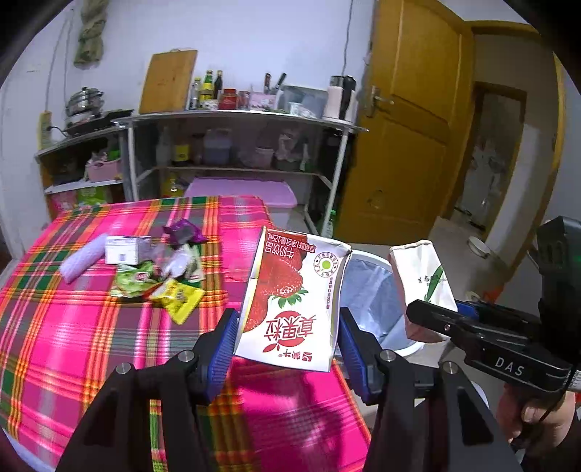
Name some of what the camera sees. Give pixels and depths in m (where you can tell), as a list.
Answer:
- plaid tablecloth (91, 345)
- small white box (124, 249): 0.231 m
- red-and-white strawberry milk carton (294, 298): 0.116 m
- white trash bin (374, 291): 0.458 m
- pale roll (82, 261)

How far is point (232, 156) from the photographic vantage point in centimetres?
118.3

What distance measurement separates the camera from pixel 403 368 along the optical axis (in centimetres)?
6.7

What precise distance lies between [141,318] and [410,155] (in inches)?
56.98

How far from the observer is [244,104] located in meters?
1.034

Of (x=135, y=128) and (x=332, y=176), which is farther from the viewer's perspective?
(x=332, y=176)

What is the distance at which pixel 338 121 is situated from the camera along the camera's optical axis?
849 mm

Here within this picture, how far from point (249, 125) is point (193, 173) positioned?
1.467 feet

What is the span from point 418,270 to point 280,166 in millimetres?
1179

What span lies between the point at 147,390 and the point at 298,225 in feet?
4.851

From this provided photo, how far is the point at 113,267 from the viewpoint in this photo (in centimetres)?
27.1

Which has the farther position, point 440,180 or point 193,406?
point 440,180

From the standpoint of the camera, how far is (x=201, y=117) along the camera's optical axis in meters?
1.035

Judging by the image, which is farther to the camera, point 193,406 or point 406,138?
point 406,138

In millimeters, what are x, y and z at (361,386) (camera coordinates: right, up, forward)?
(27, -50, 70)

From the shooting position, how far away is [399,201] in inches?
50.84

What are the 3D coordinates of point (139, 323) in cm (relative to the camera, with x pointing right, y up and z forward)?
(-17.3, -8.1, 21.0)

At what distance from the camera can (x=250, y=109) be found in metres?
1.049
